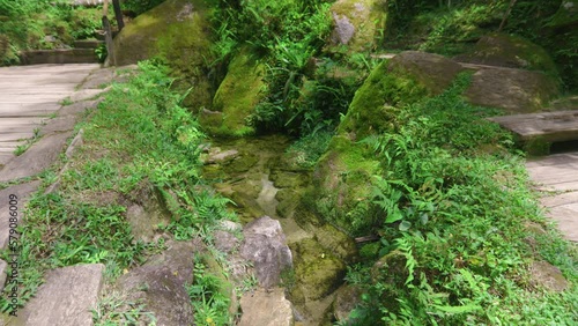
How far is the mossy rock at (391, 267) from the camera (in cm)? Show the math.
Endpoints: (371, 271), (408, 271)
Real size ~ 26.8 cm
Size in the image = 408 - 371 = 37 px
Focal length ~ 400 px
Distance = focal length * real size / size in the image = 400 * 26.8 / 37 = 289.7 cm
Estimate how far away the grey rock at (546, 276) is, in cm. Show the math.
Endpoints: (529, 267), (567, 285)
Real size ~ 25.3 cm
Size in the image = sqrt((567 - 529)**2 + (285 - 267)**2) = 42 px
Distance = focal length * real size / size in the image = 400 * 25.3 / 42 = 241.0 cm
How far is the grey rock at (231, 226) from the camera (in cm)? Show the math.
Endpoints: (217, 223), (242, 228)
Real size ~ 25.9 cm
Size in the image = sqrt((242 - 217)**2 + (228 - 223)**2) = 25 px
Distance = focal length * real size / size in the image = 400 * 25.9 / 25 = 414.4 cm
